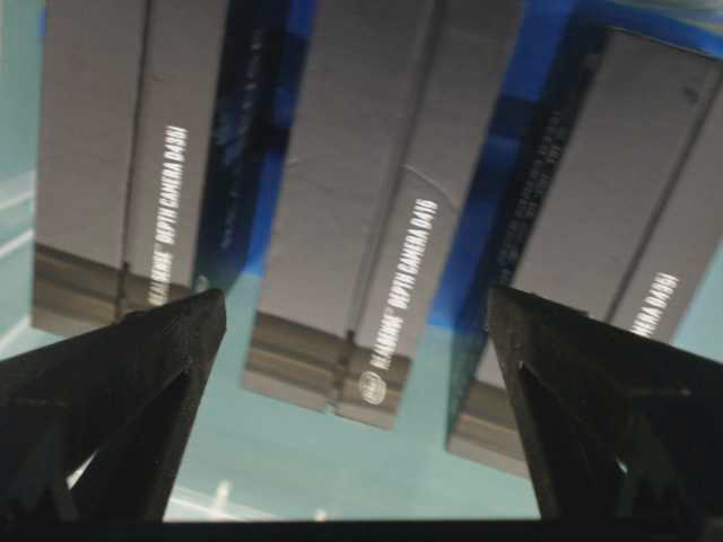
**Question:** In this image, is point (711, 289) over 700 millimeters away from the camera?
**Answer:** no

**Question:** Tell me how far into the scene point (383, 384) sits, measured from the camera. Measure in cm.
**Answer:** 24.2 centimeters

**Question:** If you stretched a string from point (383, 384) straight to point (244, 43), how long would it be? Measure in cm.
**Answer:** 11.8 centimeters

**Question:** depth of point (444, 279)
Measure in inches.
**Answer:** 12.3 inches

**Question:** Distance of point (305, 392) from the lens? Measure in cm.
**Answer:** 24.8 centimeters

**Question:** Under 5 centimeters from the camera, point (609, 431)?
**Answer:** no

